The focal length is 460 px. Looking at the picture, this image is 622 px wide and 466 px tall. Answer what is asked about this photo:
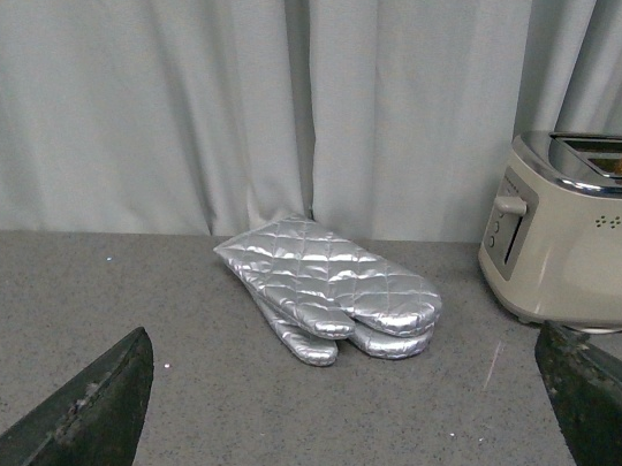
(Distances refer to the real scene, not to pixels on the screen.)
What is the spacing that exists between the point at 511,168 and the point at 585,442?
49.3 centimetres

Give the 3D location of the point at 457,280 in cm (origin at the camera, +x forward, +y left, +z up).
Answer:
(61.6, -19.5, -6.3)

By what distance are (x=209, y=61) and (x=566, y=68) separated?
0.43m

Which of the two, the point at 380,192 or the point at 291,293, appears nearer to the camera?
the point at 291,293

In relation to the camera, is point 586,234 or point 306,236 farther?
point 306,236

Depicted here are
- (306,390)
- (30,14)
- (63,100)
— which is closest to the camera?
(306,390)

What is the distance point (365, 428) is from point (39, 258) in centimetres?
48.2

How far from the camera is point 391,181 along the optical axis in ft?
2.14

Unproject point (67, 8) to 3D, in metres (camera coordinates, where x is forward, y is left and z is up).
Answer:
(0.528, 0.281, 0.259)

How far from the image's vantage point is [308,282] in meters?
0.54

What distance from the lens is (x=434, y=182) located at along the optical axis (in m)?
0.65

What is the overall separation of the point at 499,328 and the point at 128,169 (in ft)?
1.70

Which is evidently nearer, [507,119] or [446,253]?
[507,119]

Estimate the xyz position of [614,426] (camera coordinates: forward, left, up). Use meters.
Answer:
(0.077, -0.051, -0.033)

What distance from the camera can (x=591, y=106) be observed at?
60.0cm

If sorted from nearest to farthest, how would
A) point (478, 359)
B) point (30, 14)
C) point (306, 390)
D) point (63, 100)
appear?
point (306, 390) → point (478, 359) → point (30, 14) → point (63, 100)

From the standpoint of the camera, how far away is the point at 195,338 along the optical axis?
49.4cm

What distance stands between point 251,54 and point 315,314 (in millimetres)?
310

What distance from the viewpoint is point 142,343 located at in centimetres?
9.0

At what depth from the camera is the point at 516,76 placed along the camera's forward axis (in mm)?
571

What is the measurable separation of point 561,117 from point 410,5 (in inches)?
10.17

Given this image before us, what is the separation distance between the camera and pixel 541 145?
53.6 cm

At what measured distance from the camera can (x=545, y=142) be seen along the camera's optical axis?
0.55 meters
